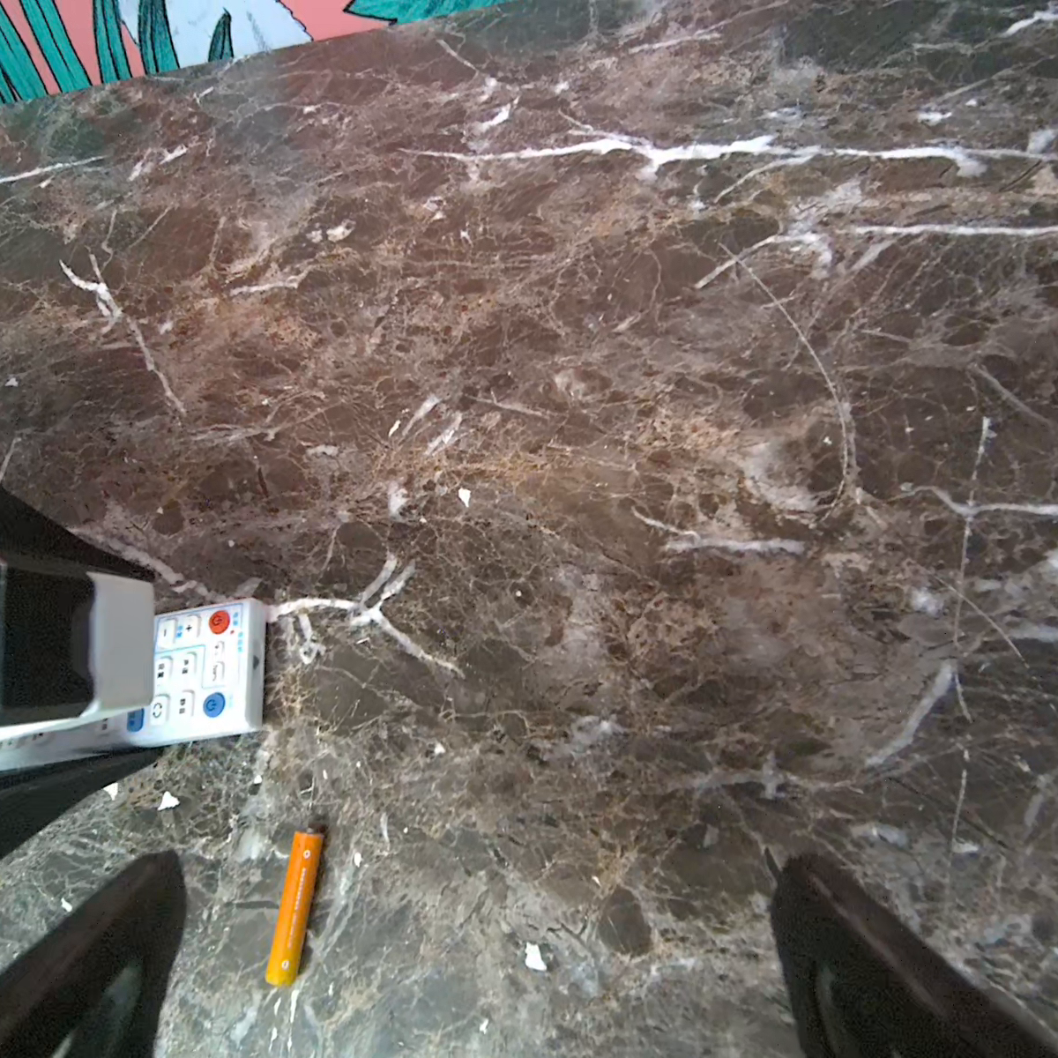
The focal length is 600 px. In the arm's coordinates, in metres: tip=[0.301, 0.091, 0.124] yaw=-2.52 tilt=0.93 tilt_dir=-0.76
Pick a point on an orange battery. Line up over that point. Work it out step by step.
Orange battery: pixel (308, 843)
Spot straight below the gripper: (552, 866)
Gap right in the image ≈ -0.084 m
Gap up in the image ≈ 0.008 m
Image right, in the arm's axes = (cos(yaw), sin(yaw)) = (cos(-2.52), sin(-2.52)) = (-0.813, -0.582)
Image up, in the arm's axes = (-sin(yaw), cos(yaw)) = (0.582, -0.813)
Move = gap right * image right + gap up * image up = -0.084 * (-0.813, -0.582) + 0.008 * (0.582, -0.813) = (0.073, 0.042) m
Target = tip + move = (0.301, 0.091) + (0.073, 0.042) = (0.374, 0.133) m
Distance to move = sqrt(0.073^2 + 0.042^2) = 0.084 m
Already lined up (within 0.02 m)? 0.084 >= 0.02, so no
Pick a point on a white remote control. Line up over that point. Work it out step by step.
White remote control: pixel (208, 644)
Spot straight below the gripper: (552, 866)
Gap right in the image ≈ -0.130 m
Gap up in the image ≈ 0.075 m
Image right, in the arm's axes = (cos(yaw), sin(yaw)) = (cos(-2.52), sin(-2.52)) = (-0.813, -0.582)
Image up, in the arm's axes = (-sin(yaw), cos(yaw)) = (0.582, -0.813)
Move = gap right * image right + gap up * image up = -0.130 * (-0.813, -0.582) + 0.075 * (0.582, -0.813) = (0.149, 0.015) m
Target = tip + move = (0.301, 0.091) + (0.149, 0.015) = (0.450, 0.106) m
Distance to move = sqrt(0.149^2 + 0.015^2) = 0.150 m
Already lined up (within 0.02 m)? 0.150 >= 0.02, so no
